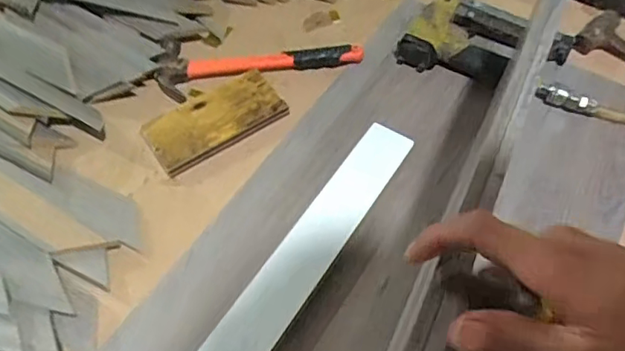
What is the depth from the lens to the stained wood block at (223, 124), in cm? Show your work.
Opposite edges: (152, 153), (273, 87)
Actual size across the view ≈ 15.9 cm
Apparent size = √((273 − 152)² + (153 − 87)²) = 138 px
Focal length ≈ 560 px
Depth = focal length × actual size ÷ apparent size = 560 × 15.9 ÷ 138 = 64.5 cm
